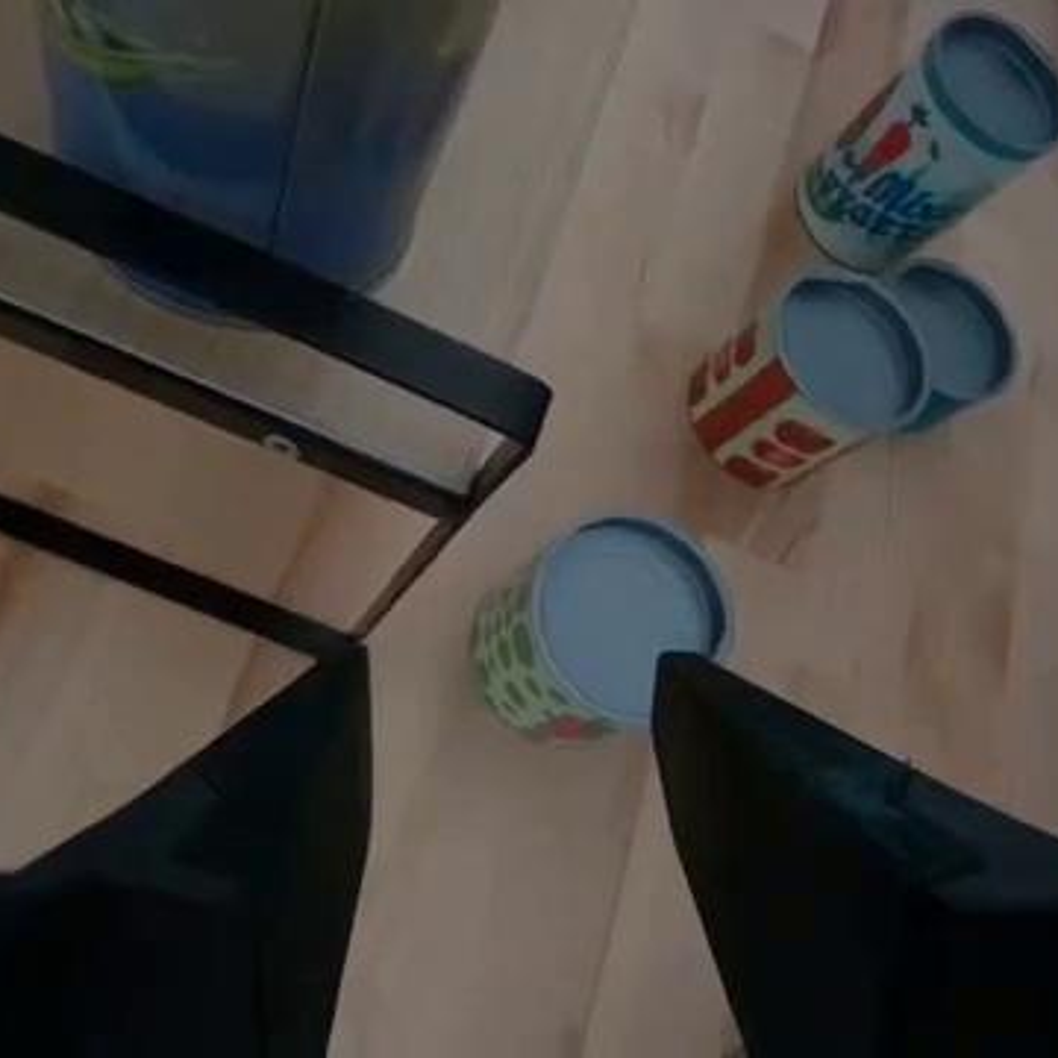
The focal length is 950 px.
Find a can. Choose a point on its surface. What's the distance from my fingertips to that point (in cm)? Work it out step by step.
Where the fingertips would meet: at (533, 704), depth ≈ 11.0 cm
Can: at (971, 116), depth ≈ 35.2 cm
Ahead = object depth - fingertip depth = 35.2 - 11.0 = 24.2 cm
Right of the fingertips ≈ 18.7 cm
Down from the fingertips ≈ -17.7 cm
Straight-line distance = √(ahead² + right² + down²) = √(24.2² + 18.7² + (-17.7)²) = 35.3 cm
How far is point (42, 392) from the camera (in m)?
0.305
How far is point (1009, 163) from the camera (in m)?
0.356
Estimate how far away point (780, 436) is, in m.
0.339
